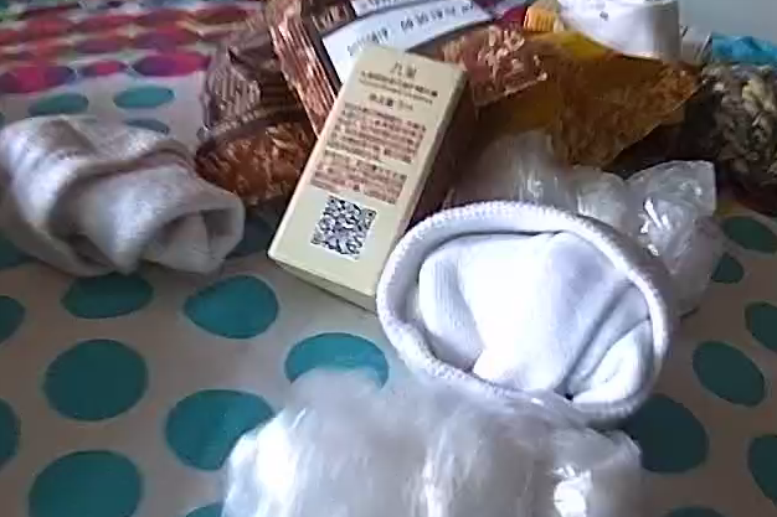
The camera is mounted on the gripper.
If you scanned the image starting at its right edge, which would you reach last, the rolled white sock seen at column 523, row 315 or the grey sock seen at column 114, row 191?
the grey sock
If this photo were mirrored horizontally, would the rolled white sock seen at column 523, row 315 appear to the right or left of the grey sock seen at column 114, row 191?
left
